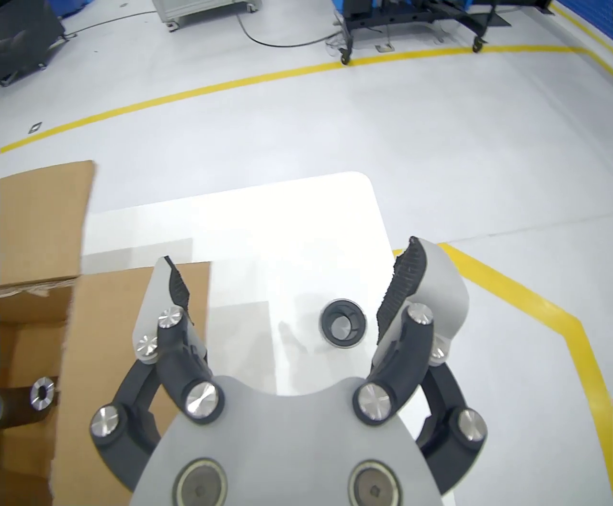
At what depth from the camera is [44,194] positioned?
0.707ft

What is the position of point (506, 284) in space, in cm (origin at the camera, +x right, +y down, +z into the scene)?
(82.7, 16.5, 83.8)

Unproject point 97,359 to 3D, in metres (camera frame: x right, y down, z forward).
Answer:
(-0.151, 0.089, 0.164)

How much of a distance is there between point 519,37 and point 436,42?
32.21 inches

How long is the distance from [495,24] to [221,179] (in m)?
2.798

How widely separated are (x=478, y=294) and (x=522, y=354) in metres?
0.245

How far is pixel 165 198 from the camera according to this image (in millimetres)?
1220

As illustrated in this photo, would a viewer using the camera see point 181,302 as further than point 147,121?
No

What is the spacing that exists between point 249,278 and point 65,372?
21.8 centimetres

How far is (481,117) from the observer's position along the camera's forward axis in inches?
50.03

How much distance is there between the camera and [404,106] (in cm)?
138.1

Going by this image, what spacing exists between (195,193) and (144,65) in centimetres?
153.8

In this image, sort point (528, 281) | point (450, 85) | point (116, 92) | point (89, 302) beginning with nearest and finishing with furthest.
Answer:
point (89, 302)
point (528, 281)
point (450, 85)
point (116, 92)

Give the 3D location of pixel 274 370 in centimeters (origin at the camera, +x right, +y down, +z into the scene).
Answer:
(-3.0, 16.7, 29.6)

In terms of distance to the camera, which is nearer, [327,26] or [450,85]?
[450,85]

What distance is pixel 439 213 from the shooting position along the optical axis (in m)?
1.022

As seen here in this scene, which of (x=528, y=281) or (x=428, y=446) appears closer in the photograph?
(x=428, y=446)

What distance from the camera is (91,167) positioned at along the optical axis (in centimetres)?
21.7

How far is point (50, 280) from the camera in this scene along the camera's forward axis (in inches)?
7.67

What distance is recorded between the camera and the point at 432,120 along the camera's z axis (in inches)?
51.16

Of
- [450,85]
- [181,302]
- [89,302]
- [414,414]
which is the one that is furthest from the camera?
[450,85]

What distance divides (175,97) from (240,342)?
1914mm

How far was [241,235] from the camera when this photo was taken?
37.9 cm
